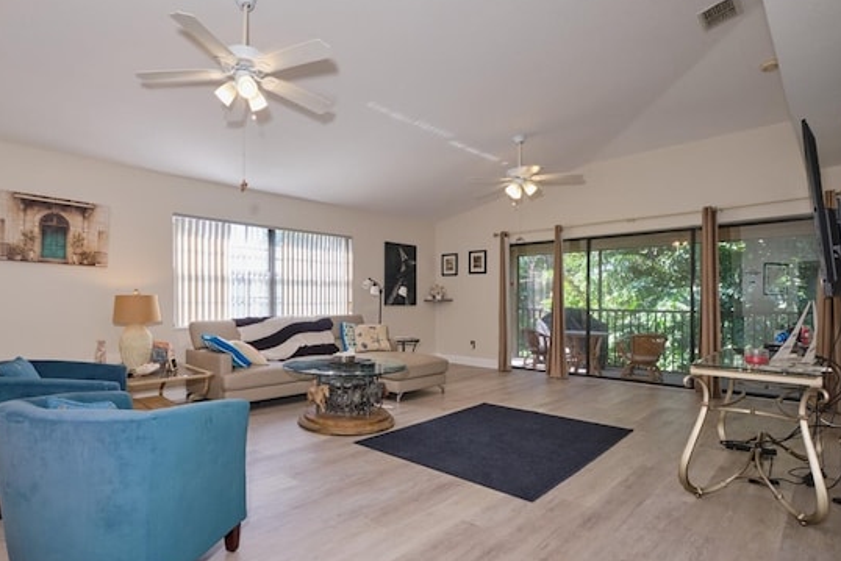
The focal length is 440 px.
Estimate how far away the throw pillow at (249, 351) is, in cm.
468.0
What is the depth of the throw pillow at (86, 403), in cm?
168.1
